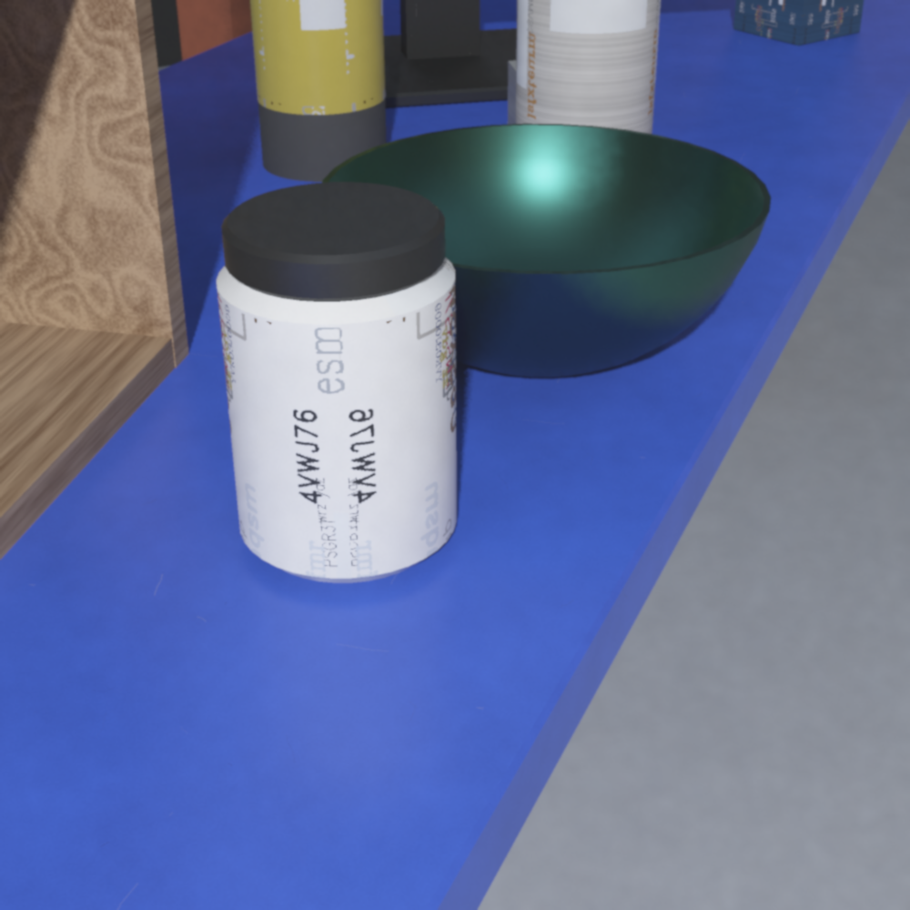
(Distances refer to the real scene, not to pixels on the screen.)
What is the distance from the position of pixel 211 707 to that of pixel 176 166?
1.703ft

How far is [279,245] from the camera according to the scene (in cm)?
42.8

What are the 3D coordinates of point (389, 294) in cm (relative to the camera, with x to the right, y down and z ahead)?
(-2.0, -4.9, 43.2)

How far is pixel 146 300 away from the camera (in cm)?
61.0

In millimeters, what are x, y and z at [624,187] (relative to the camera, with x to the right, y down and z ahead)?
(82, -130, 692)

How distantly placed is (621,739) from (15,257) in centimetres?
111.5

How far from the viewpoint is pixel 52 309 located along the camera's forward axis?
24.54 inches

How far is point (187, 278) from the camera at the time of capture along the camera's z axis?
2.335ft

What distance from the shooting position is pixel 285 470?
1.492ft

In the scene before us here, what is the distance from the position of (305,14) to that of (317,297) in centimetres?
42.0

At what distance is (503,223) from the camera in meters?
0.701

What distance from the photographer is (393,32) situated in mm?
1166

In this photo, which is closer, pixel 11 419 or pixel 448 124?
pixel 11 419

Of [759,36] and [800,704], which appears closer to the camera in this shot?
[759,36]

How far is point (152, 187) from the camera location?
58.3cm

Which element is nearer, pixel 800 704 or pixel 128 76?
pixel 128 76

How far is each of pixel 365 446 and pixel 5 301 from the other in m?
0.255
